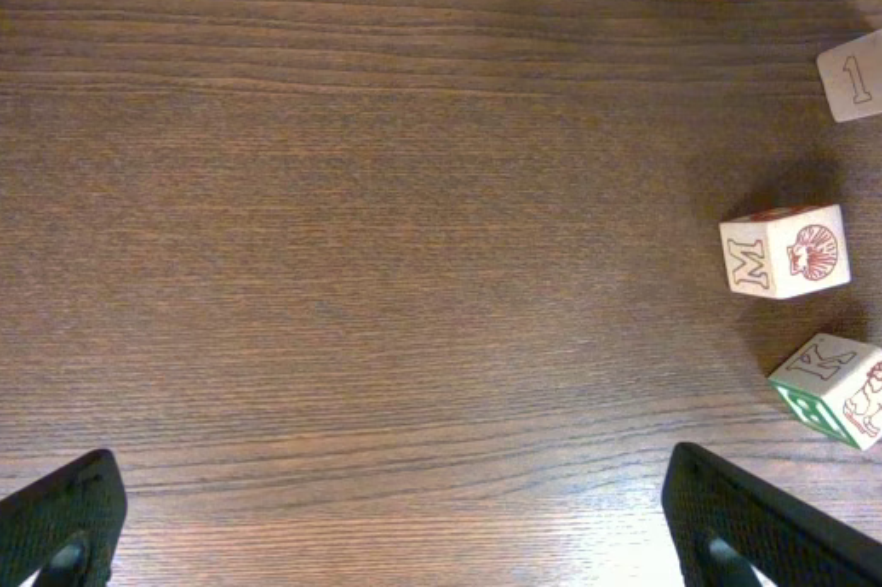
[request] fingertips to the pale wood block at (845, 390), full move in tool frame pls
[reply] Right: 173 mm / down: 58 mm / forward: 101 mm
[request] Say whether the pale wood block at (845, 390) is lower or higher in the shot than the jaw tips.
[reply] Higher
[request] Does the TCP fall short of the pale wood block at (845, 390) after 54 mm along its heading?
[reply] Yep
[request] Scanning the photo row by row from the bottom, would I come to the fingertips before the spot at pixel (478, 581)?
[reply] Nope
